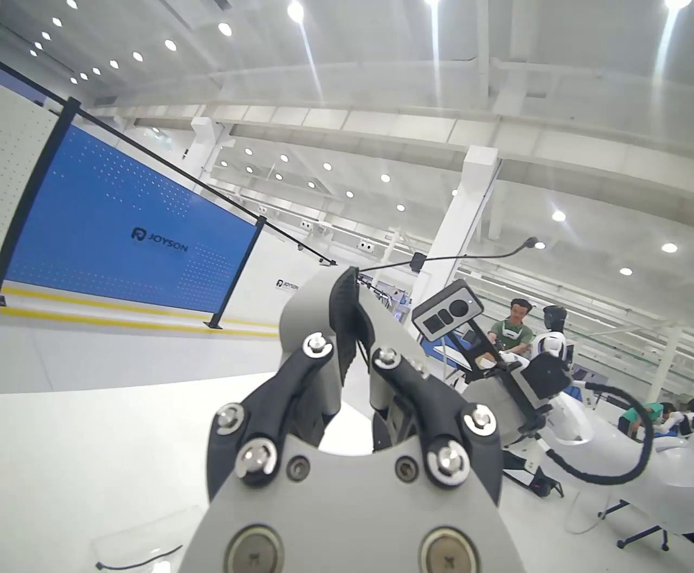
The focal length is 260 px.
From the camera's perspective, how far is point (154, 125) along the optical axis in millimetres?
5479

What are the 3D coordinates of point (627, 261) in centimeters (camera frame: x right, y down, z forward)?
(477.7, -42.9, 419.0)

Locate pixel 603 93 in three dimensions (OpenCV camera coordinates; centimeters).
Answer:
(326.8, -252.2, 300.5)

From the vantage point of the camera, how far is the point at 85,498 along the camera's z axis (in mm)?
223

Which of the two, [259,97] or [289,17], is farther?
[259,97]

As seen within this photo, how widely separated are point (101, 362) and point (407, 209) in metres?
5.655

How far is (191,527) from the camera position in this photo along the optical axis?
24.9cm

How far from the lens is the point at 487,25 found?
295.6cm

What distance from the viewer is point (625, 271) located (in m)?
4.305

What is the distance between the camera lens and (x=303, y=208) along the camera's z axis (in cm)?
605.6

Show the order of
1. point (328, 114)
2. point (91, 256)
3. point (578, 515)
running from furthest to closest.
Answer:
1. point (328, 114)
2. point (578, 515)
3. point (91, 256)

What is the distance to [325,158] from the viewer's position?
546.1 centimetres

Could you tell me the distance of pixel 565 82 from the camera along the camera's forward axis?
3.129 metres

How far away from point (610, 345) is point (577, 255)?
5.818 feet

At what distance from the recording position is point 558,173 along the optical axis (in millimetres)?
3974

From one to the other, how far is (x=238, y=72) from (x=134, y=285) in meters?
4.792

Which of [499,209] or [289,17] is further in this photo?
[499,209]

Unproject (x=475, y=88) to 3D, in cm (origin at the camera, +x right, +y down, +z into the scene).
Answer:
(184.8, -300.6, 379.1)

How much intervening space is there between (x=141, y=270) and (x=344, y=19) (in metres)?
4.139

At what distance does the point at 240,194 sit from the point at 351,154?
285.1 centimetres

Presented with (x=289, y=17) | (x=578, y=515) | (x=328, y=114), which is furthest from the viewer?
(x=328, y=114)

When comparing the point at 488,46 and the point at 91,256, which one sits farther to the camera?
the point at 488,46

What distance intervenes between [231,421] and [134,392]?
47.2cm
